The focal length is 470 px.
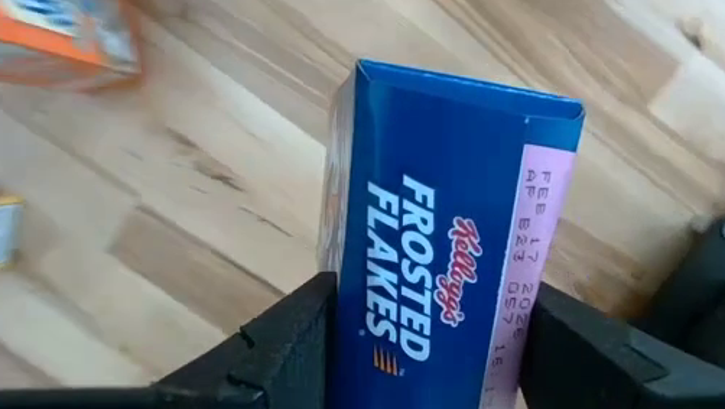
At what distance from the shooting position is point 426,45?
276 millimetres

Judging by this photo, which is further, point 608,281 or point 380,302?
point 608,281

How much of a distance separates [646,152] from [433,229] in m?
0.254

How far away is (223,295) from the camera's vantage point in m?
0.299

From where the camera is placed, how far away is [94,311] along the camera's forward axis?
0.304 metres

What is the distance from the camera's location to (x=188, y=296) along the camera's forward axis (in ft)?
0.985

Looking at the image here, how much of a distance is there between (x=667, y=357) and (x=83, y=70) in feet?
0.876

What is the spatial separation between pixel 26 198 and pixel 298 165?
169 mm

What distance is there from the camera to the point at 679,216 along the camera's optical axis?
282 millimetres

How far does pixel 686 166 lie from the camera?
0.279 meters

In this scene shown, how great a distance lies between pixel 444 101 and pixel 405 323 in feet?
0.134

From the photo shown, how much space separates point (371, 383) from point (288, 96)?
0.221 m

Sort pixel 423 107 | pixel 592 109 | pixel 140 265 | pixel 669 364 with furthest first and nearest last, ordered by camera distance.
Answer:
pixel 140 265
pixel 592 109
pixel 423 107
pixel 669 364

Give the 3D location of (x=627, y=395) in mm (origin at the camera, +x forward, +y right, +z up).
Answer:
(58, 34, -25)

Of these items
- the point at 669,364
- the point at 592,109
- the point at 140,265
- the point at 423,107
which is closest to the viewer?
the point at 669,364

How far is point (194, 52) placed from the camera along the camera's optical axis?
0.922 feet

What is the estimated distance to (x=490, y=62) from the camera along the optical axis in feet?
0.904

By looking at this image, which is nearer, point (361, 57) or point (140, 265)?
point (361, 57)

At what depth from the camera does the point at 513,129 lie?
82mm

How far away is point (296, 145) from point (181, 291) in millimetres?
118

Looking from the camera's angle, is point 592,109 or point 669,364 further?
point 592,109

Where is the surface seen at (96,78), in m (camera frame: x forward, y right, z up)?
(0.263, -0.145, 0.069)

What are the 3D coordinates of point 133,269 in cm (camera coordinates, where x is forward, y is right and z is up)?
(29.9, -14.3, -4.1)
